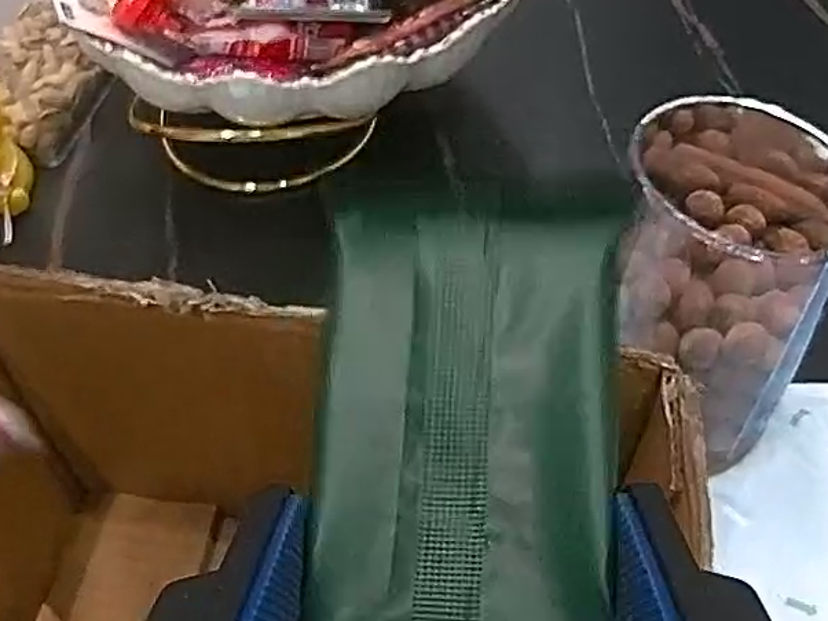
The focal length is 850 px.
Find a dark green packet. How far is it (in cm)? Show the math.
Pixel: (455, 618)
Edge pixels: (316, 477), (615, 471)
Size in the image = √((615 - 316)² + (477 - 471)²) = 299 px
Physical size ≈ 4.1 cm
Distance = focal length × physical size / size in the image = 850 × 4.1 / 299 = 11.7 cm
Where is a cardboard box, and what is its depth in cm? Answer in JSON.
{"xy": [172, 401], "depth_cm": 27.3}
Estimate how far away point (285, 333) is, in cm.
23.7
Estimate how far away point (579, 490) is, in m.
0.110
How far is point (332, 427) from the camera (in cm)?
11.6
